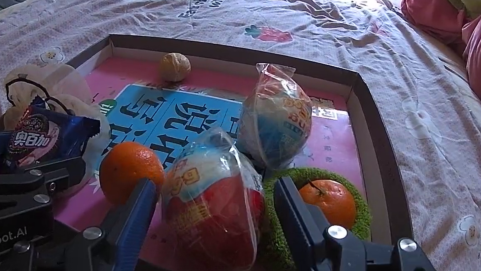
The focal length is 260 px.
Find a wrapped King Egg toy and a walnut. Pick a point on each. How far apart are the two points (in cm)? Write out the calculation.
Wrapped King Egg toy: pixel (215, 200), depth ≈ 10.0 cm
Walnut: pixel (174, 66), depth ≈ 24.4 cm
Offset across the image ≈ 9.2 cm
Depth offset = 24.4 - 10.0 = 14.4 cm
Distance = sqrt(offset across the image^2 + depth offset^2) = sqrt(9.2^2 + 14.4^2) = 17.1 cm
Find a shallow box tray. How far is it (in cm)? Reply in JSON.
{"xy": [369, 120], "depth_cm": 20.0}
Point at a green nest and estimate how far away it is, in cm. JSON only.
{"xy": [361, 222], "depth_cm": 11.9}
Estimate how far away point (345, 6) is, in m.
0.547
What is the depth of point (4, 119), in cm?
15.1
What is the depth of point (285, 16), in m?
0.439
